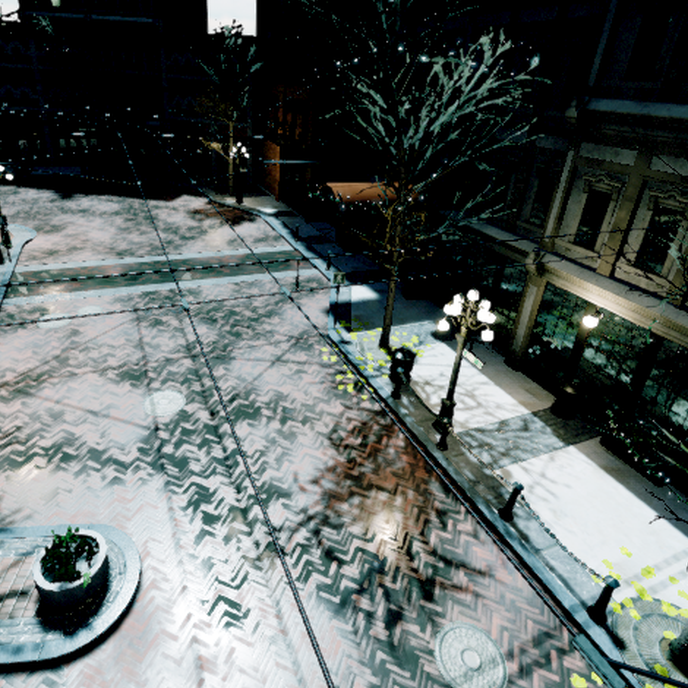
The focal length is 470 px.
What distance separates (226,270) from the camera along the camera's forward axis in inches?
766

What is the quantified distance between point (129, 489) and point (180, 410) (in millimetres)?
2515

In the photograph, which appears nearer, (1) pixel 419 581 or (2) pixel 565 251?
(1) pixel 419 581

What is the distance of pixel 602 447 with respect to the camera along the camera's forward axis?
39.0ft

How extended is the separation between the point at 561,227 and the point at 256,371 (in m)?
9.03

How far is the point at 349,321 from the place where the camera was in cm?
1620

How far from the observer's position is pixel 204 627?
7.47 meters

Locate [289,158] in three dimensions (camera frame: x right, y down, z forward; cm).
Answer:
(-340, -1140, 2760)

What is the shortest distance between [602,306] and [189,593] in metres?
10.6

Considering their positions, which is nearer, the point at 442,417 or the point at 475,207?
the point at 442,417

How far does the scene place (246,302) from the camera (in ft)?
55.9

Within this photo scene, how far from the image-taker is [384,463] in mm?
10834

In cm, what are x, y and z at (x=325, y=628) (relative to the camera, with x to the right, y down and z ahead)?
(-31, 434, 769)

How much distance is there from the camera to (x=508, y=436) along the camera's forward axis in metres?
11.8

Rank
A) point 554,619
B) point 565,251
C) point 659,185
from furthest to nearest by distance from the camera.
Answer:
point 565,251 > point 659,185 > point 554,619

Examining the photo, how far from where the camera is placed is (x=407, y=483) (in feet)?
34.1

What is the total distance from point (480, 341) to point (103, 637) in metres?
11.5

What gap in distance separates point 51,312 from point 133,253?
19.3 feet

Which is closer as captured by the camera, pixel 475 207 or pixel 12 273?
pixel 475 207

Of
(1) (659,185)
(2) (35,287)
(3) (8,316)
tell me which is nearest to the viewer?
(1) (659,185)

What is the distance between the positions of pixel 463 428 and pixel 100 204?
25.1m

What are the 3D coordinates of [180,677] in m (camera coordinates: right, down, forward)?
(-2.30, 4.61, 6.88)

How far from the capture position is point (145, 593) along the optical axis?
25.5 ft
